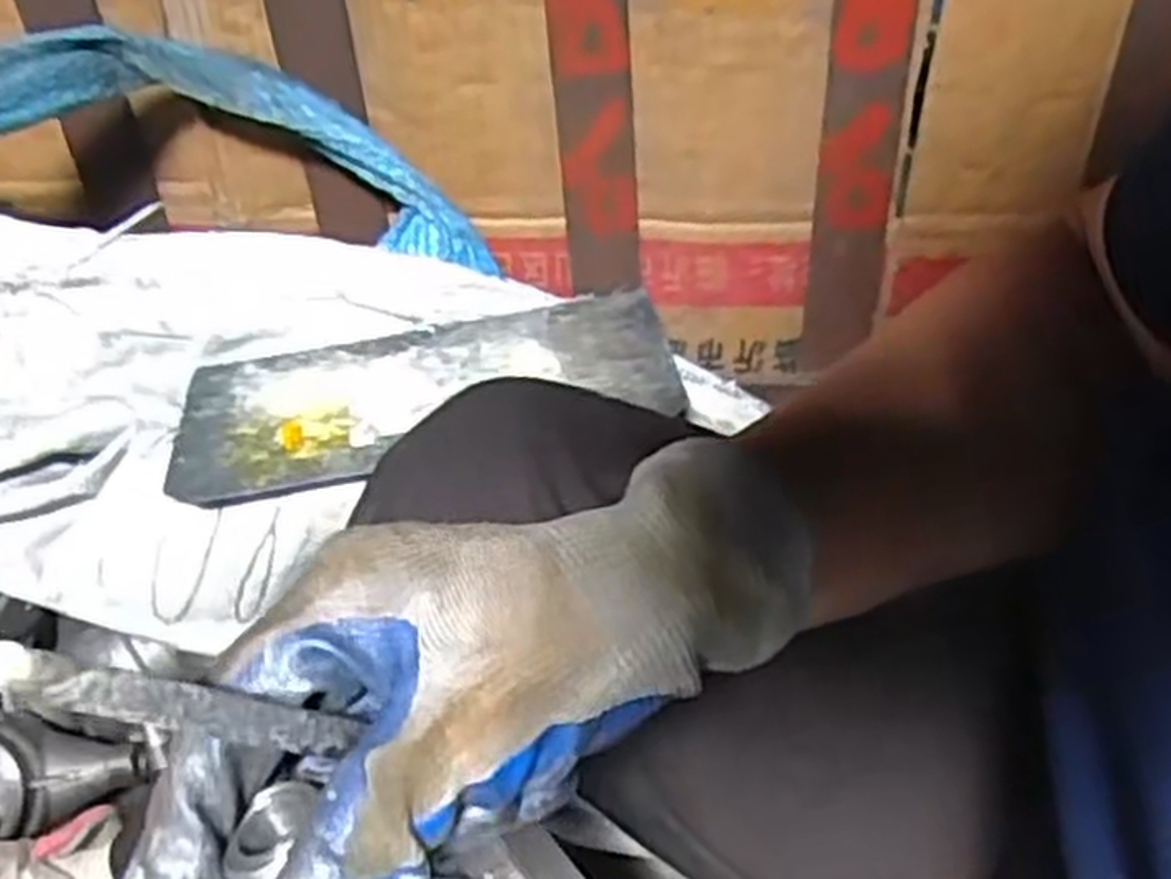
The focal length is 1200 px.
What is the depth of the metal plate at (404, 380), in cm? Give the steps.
Edge pixels: (173, 443), (670, 350)
Real size ≈ 24.5 cm
Size in pixels = √((670 - 173)² + (443 - 350)²) = 506 px
Distance = focal length × real size / size in pixels = 1200 × 24.5 / 506 = 58.1 cm
